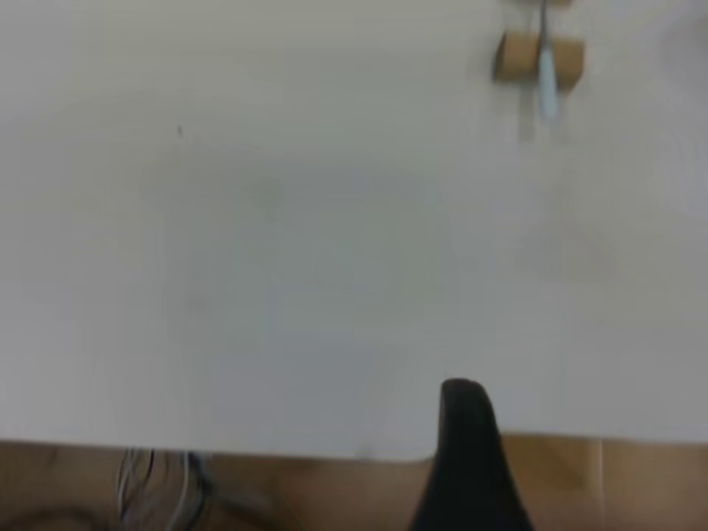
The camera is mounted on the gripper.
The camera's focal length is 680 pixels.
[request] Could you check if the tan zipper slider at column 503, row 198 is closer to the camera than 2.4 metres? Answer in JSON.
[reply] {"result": null}
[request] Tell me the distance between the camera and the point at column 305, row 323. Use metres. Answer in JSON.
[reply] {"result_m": 0.479}
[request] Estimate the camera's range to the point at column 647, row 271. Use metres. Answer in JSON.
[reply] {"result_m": 0.496}
